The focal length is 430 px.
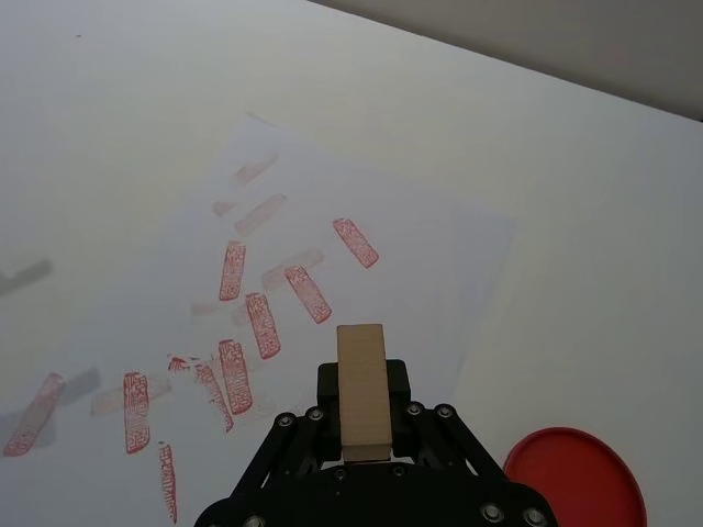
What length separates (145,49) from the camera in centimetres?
34.7

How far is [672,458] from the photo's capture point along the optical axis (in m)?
0.212

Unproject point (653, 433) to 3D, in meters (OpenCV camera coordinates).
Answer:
(0.153, 0.086, 0.217)

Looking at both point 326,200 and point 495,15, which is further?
point 495,15

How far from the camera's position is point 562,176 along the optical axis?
0.282 m

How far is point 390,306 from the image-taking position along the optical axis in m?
0.251

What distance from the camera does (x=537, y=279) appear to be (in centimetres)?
25.4

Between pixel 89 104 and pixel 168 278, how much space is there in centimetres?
16.8

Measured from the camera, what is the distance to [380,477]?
0.116 m

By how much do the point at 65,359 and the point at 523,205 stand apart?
29.1cm

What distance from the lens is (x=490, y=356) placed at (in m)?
0.237

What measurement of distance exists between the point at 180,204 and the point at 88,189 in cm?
6.9

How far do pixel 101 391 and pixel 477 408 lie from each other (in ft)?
0.673

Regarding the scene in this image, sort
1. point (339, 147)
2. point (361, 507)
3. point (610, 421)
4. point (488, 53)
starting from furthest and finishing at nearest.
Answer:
point (488, 53) > point (339, 147) > point (610, 421) > point (361, 507)

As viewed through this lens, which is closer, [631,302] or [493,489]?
[493,489]

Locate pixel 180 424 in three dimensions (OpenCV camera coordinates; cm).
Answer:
(-9.1, 8.6, 22.9)

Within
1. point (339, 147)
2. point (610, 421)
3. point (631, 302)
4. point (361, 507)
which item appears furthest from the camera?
point (339, 147)

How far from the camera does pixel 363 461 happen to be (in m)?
0.148

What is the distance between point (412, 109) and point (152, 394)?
252 mm

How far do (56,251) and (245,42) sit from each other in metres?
0.215

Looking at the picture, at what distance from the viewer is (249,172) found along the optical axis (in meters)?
0.295

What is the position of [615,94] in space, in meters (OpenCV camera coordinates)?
(0.196, -0.126, 0.319)

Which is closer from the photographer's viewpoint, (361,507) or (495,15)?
(361,507)
